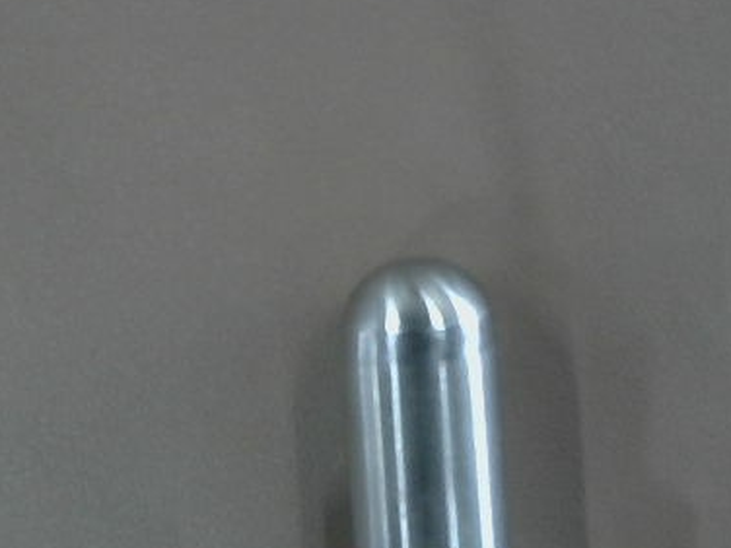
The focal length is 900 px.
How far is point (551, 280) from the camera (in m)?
0.156
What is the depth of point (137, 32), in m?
0.148
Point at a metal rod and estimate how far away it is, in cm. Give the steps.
Pixel: (418, 447)
Edges: (353, 455), (499, 448)
Size in pixels = √((499 − 353)² + (455 − 448)²) = 146 px
True size ≈ 2.4 cm
Depth = focal length × true size / size in pixels = 900 × 2.4 / 146 = 14.8 cm
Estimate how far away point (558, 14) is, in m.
0.151
